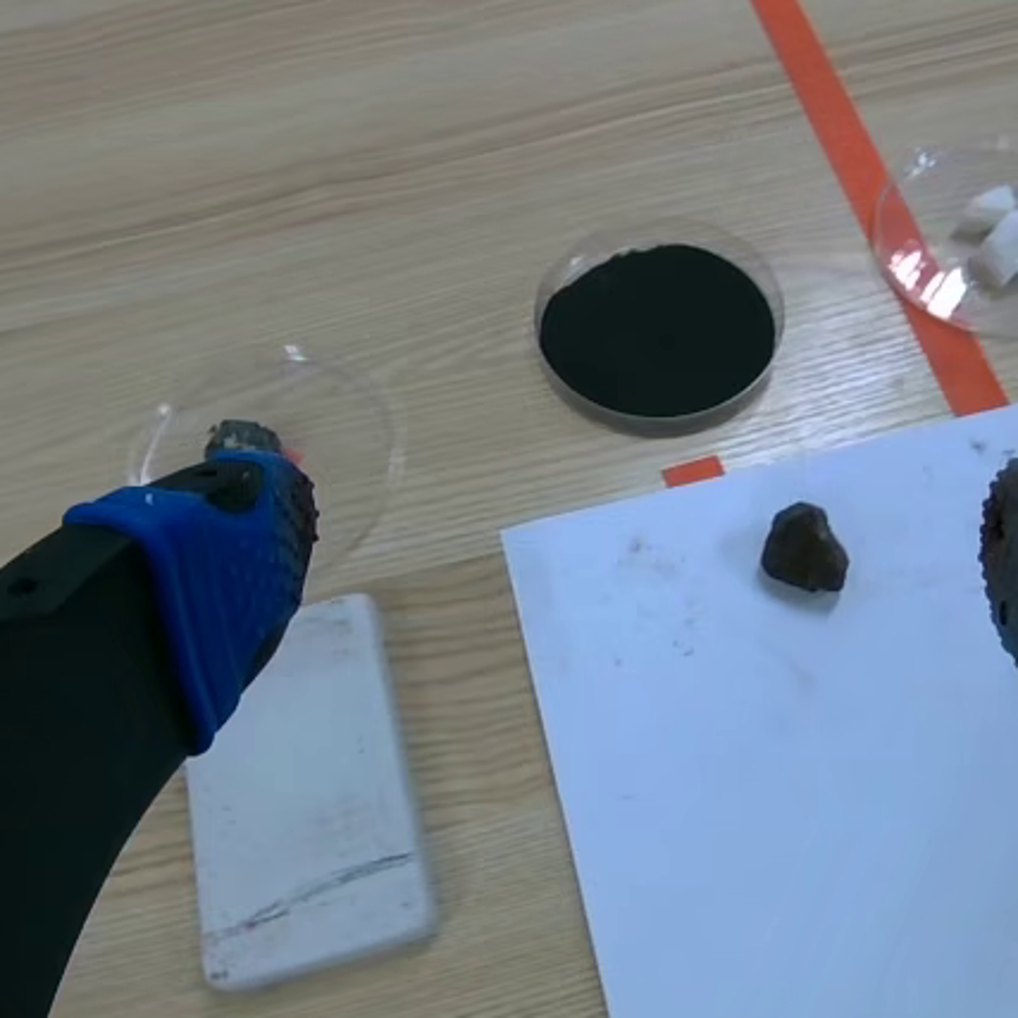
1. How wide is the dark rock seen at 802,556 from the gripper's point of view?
2.4 cm
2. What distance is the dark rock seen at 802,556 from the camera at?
28.7 cm
